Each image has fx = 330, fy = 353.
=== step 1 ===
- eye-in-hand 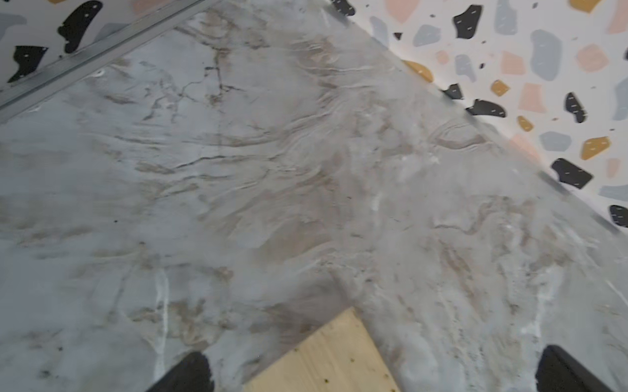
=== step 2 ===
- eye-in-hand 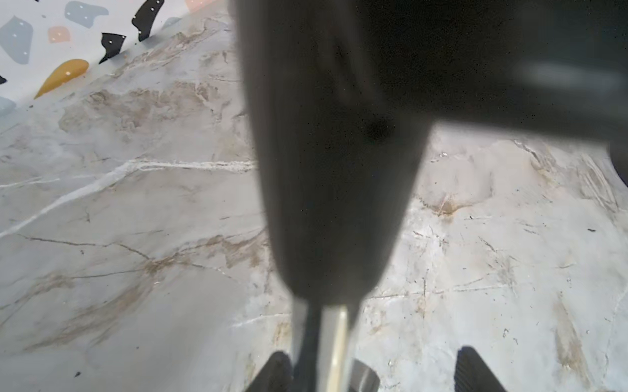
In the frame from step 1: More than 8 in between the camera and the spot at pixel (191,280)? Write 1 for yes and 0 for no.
1
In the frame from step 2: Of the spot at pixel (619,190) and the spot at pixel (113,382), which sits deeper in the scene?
The spot at pixel (619,190).
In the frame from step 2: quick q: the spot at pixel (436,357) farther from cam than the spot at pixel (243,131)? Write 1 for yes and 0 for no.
0
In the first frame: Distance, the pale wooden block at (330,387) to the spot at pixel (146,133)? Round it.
9 in.
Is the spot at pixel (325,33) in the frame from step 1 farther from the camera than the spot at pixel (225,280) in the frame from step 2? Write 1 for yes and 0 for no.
1
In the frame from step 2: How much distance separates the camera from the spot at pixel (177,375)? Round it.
10 in.
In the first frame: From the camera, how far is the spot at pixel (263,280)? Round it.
11 in.
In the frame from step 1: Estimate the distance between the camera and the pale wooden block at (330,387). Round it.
9 in.
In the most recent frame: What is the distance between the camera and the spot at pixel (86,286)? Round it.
11 in.
